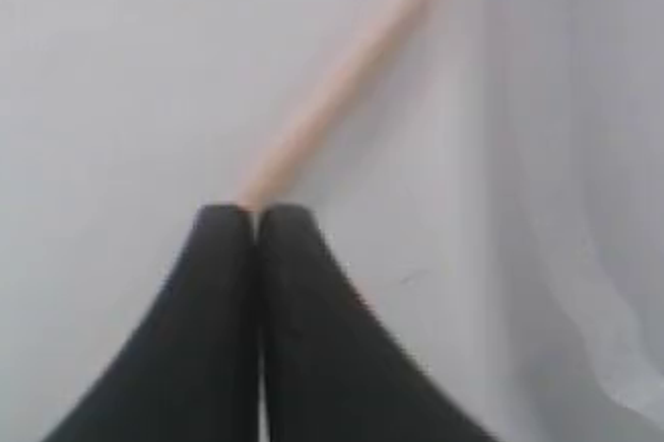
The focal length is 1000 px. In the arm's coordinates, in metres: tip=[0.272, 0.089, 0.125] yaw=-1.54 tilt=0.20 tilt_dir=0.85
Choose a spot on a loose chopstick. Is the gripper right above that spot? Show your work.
Loose chopstick: at (350, 82)
Spot straight below the gripper: (304, 92)
Offset right in the picture ≈ 0.011 m
Offset up in the picture ≈ 0.003 m
Picture right, in the arm's axes = (cos(yaw), sin(yaw)) = (cos(-1.54), sin(-1.54)) = (0.031, -1.000)
Picture up, in the arm's axes = (-sin(yaw), cos(yaw)) = (1.000, 0.031)
Move = offset right × picture right + offset up × picture up = 0.011 × (0.031, -1.000) + 0.003 × (1.000, 0.031) = (0.003, -0.011) m
New position = tip + move = (0.272, 0.089) + (0.003, -0.011) = (0.275, 0.078) m
Length of the move = √(0.003² + (-0.011)²) = 0.011 m
Lined up (within 0.02 m)? 0.011 < 0.02, so yes
